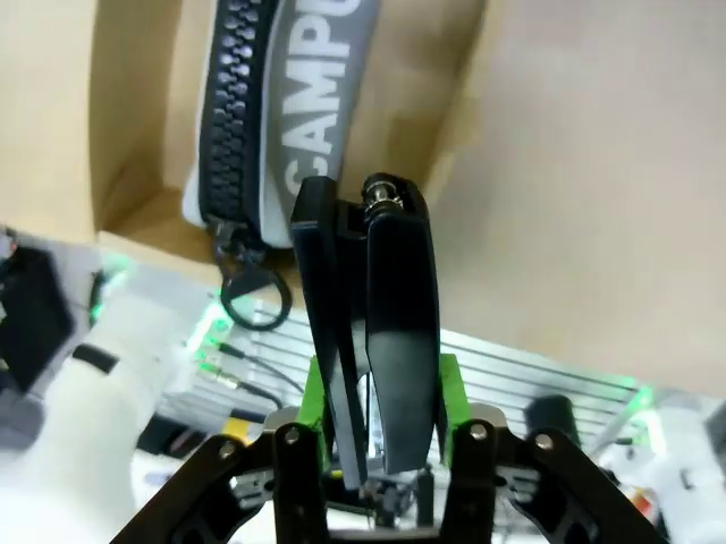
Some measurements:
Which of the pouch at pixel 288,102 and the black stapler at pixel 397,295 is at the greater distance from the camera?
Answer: pouch
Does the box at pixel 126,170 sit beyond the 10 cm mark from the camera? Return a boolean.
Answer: true
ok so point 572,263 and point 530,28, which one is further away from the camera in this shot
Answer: point 572,263
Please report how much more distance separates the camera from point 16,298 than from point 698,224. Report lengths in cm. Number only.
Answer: 111.2
